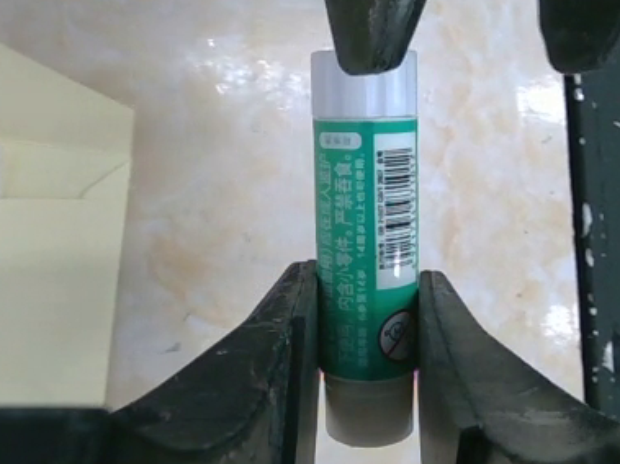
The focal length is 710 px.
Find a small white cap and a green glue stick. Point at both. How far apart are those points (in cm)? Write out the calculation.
Small white cap: pixel (367, 402), depth: about 13.0 cm
Green glue stick: pixel (362, 107), depth: about 12.2 cm
Gap across the image: about 5.3 cm
Depth gap = 13.0 - 12.2 = 0.8 cm
Straight-line distance = sqrt(gap across the image^2 + depth gap^2) = sqrt(5.3^2 + 0.8^2) = 5.4 cm
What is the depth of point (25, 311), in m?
0.23
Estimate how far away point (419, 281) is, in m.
0.13
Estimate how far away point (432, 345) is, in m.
0.11
